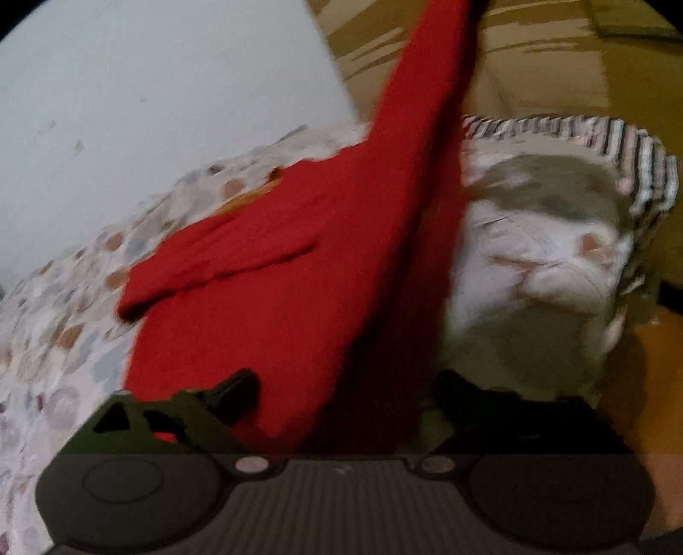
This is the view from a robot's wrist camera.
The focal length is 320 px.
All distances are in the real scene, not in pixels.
Input: how far the spot at x=210, y=225 from the spot at x=519, y=221
Output: 0.412 m
Input: Out of the spot at x=519, y=221 and the spot at x=210, y=225, which one is the farther away?
Output: the spot at x=210, y=225
Input: Which one is closer to the lens, the spot at x=244, y=115 or the spot at x=283, y=542, in this image?
Output: the spot at x=283, y=542
